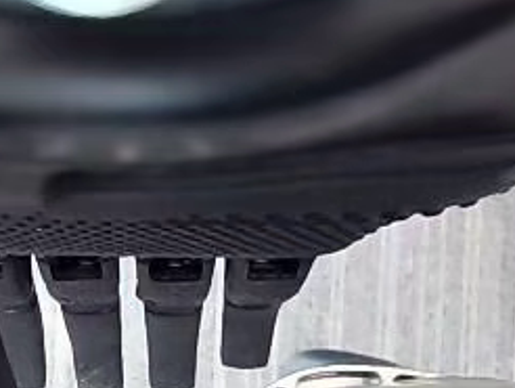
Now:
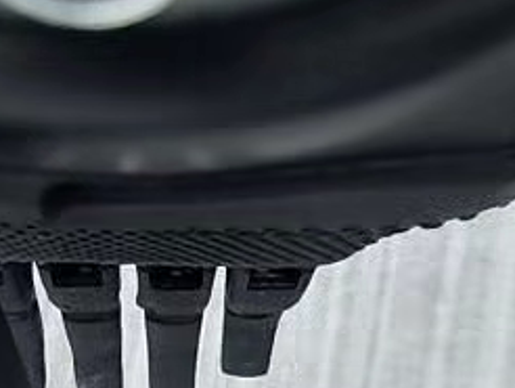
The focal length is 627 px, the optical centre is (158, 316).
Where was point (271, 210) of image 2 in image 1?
on the gripper
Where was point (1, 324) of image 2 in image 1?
on the gripper
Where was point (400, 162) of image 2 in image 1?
on the gripper
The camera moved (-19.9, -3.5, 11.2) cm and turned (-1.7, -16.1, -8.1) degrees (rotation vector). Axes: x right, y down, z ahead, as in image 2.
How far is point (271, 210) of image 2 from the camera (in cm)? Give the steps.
In image 1: it moves with the camera, so can't triangulate
Estimated depth: about 7.5 cm
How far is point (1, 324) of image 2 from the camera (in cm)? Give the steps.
In image 1: it moves with the camera, so can't triangulate
Estimated depth: about 6.8 cm
